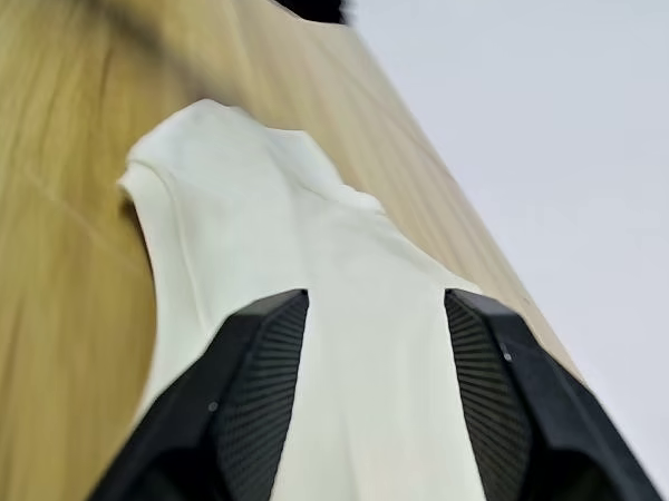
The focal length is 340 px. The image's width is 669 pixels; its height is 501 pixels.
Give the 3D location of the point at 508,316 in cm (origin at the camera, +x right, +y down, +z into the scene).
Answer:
(3.7, 1.4, 7.0)

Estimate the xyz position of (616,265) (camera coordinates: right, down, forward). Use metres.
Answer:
(0.448, 0.024, 0.524)

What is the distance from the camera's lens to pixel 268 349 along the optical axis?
71 millimetres

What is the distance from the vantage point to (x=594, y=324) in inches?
20.48

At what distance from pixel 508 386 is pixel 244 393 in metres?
0.048

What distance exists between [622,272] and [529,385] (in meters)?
0.621

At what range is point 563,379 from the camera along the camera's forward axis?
0.193ft

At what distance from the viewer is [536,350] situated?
0.206ft

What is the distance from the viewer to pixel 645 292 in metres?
0.490

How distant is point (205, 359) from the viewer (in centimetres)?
6.2

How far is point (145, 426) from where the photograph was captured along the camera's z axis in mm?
59

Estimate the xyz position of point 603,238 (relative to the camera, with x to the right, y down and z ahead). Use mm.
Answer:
(443, -19, 545)

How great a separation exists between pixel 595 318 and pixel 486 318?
1.973 ft

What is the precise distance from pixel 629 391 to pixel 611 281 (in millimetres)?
168

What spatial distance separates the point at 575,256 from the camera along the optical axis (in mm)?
564

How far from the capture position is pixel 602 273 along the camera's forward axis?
1.748 feet

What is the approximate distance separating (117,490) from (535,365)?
0.075 metres

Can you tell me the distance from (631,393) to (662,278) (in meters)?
0.176
